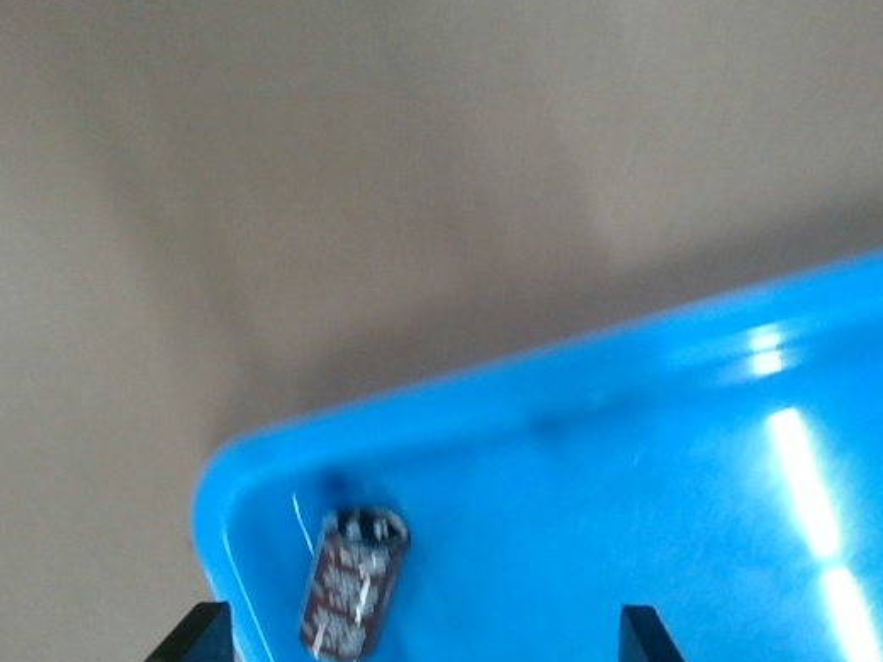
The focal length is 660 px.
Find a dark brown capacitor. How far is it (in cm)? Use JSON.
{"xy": [362, 547], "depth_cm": 21.5}
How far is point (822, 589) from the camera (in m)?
0.207
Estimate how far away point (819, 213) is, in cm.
18.5
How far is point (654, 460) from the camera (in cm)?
20.9
